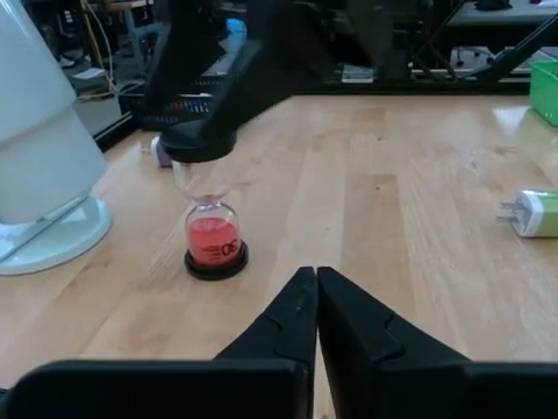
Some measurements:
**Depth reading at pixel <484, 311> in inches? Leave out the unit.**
8.6

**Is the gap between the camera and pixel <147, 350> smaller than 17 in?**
yes

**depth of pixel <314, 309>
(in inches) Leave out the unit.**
3.1

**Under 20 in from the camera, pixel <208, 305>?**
yes

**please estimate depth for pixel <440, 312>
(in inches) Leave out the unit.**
8.7

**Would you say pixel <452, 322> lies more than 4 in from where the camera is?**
yes

